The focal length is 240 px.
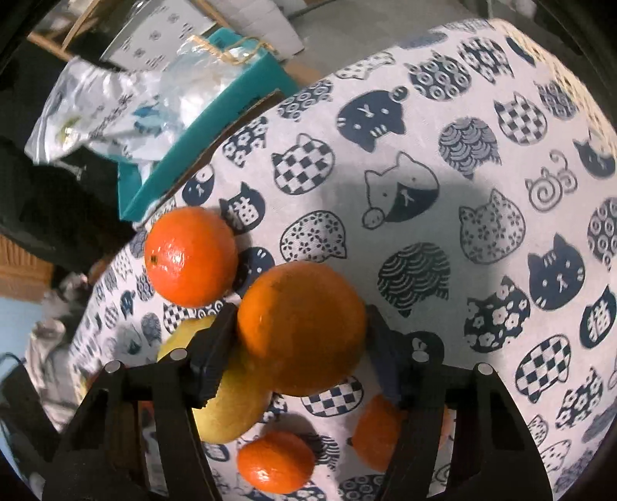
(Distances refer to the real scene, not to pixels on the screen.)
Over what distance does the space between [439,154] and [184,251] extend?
0.502ft

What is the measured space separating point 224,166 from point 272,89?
191mm

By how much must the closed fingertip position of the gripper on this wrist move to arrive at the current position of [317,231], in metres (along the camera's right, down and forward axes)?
(0.011, -0.047, 0.013)

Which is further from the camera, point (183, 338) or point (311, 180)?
point (311, 180)

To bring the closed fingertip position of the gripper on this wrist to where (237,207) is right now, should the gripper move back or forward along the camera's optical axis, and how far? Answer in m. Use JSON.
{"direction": "forward", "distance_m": 0.033}

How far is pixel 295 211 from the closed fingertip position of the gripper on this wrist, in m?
0.063

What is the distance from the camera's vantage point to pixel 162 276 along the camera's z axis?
126 millimetres

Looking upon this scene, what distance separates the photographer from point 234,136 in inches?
6.29

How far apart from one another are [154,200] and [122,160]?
0.133 meters

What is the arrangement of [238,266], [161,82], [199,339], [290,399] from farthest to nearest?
[161,82] > [238,266] > [290,399] > [199,339]

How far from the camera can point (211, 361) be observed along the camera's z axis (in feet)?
0.246

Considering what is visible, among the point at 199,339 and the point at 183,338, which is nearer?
the point at 199,339

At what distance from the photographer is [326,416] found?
0.399ft

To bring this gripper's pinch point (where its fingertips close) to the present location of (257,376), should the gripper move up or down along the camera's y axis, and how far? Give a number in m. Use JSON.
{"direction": "down", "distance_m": 0.020}

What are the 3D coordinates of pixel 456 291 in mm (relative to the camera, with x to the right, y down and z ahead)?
(81, 22, 102)

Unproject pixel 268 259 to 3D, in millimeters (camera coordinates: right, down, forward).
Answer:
(-19, 6, 155)

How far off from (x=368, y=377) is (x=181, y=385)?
0.326 feet

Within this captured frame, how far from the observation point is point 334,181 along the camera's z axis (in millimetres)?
134

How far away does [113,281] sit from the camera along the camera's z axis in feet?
0.787

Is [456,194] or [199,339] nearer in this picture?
[199,339]

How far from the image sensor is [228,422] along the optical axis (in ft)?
0.311

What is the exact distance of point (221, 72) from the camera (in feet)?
0.850

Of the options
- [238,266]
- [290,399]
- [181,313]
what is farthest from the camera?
[181,313]

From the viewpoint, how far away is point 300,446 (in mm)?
106

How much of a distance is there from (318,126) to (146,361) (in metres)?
0.280

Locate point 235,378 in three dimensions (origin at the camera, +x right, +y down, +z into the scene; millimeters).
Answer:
(-30, 62, 99)

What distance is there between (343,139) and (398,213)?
53 millimetres
